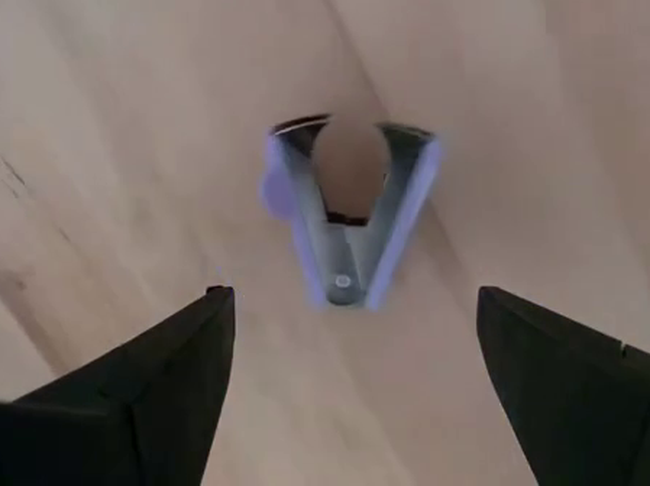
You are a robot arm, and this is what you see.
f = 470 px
Query: Is the purple staple remover less than 1 centimetre from where the fingers end? (Y/N)
Result: N
